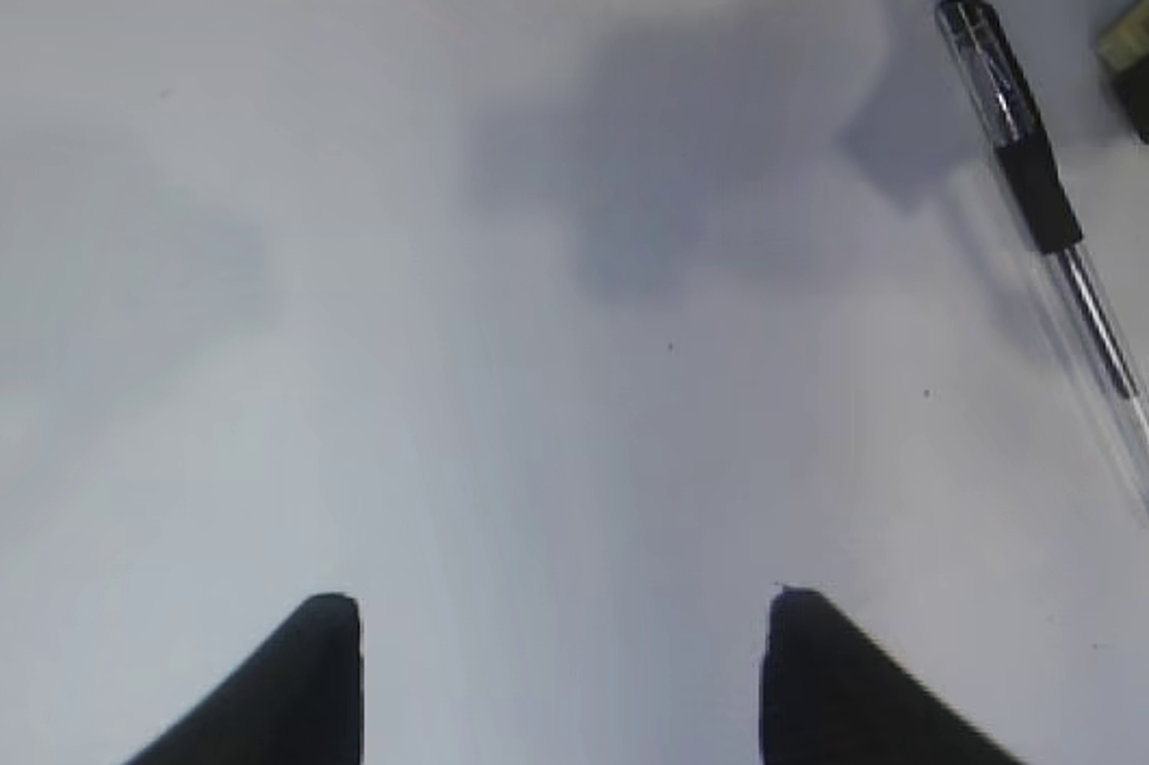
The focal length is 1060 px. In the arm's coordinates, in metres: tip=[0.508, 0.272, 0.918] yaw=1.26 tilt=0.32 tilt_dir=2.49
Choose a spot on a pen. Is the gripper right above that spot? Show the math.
Pen: pixel (967, 22)
Going straight down, the gripper lands at: (489, 478)
Offset right in the picture ≈ 0.116 m
Offset up in the picture ≈ 0.113 m
Picture right, in the arm's axes = (cos(yaw), sin(yaw)) = (cos(1.26), sin(1.26)) = (0.306, 0.952)
Picture up, in the arm's axes = (-sin(yaw), cos(yaw)) = (-0.952, 0.306)
Move = offset right × picture right + offset up × picture up = 0.116 × (0.306, 0.952) + 0.113 × (-0.952, 0.306) = (-0.072, 0.145) m
Goal = tip + move = (0.508, 0.272) + (-0.072, 0.145) = (0.436, 0.417) m
Distance to move = √((-0.072)² + 0.145²) = 0.162 m
Lined up (within 0.02 m)? 0.162 ≥ 0.02, so no
